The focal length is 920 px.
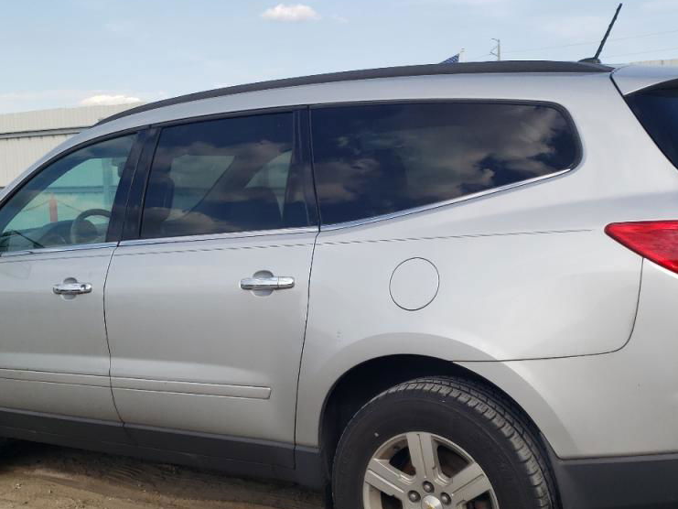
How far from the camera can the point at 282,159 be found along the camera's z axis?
3.56 metres

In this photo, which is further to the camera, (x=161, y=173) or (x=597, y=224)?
(x=161, y=173)

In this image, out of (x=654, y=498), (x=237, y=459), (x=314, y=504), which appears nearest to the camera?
(x=654, y=498)

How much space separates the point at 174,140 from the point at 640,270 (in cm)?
211

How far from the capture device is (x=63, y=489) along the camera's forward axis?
4.59 meters

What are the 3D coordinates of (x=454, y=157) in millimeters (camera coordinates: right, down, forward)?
(389, -327, 3115)

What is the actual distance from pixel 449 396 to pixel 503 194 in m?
0.67

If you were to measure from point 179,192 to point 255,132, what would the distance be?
1.37ft

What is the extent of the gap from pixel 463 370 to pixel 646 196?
77 cm

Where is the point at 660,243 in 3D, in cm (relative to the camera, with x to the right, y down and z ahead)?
(91, -3, 260)

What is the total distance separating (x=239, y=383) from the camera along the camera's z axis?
134 inches

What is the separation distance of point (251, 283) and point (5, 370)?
156cm

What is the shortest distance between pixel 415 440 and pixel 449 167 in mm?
923

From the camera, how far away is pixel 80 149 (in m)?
4.24

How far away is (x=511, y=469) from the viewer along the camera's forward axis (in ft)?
8.96

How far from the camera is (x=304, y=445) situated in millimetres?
3296

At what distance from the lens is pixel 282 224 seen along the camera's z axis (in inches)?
136

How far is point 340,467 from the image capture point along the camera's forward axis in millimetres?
3110

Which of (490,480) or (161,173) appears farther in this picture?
(161,173)

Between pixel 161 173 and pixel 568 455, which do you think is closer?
pixel 568 455

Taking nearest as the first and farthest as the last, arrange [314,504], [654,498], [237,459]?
1. [654,498]
2. [237,459]
3. [314,504]

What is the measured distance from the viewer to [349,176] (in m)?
3.34

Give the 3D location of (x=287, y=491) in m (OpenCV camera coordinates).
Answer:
(-0.25, 1.16, 4.42)
